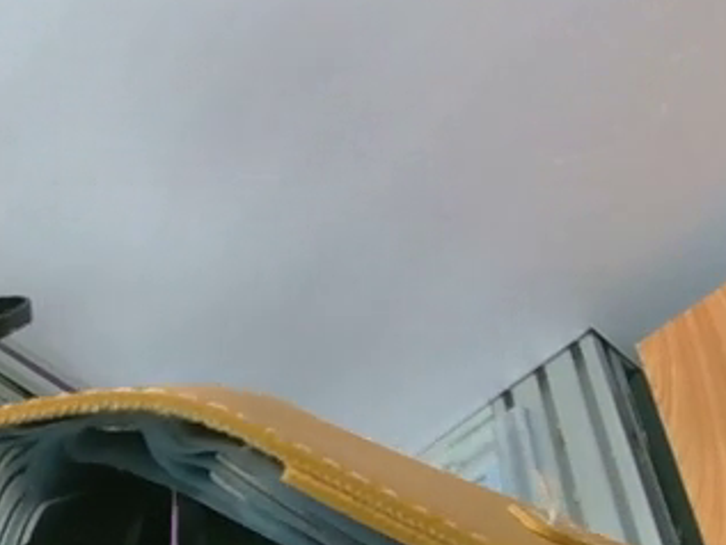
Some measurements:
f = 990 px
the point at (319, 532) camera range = 10.4 centimetres.
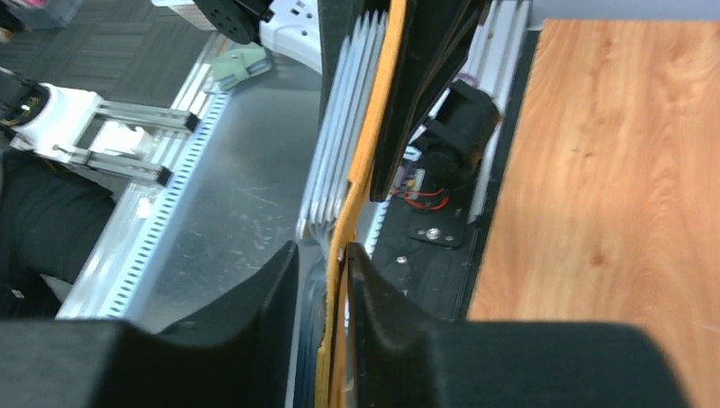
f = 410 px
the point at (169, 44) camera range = 226.2 centimetres.
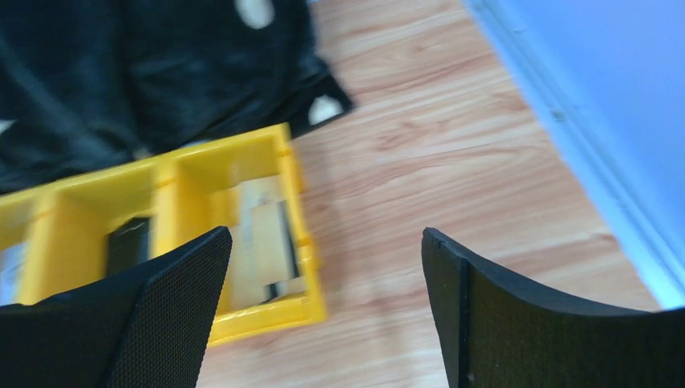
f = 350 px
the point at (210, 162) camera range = 34.6 centimetres.
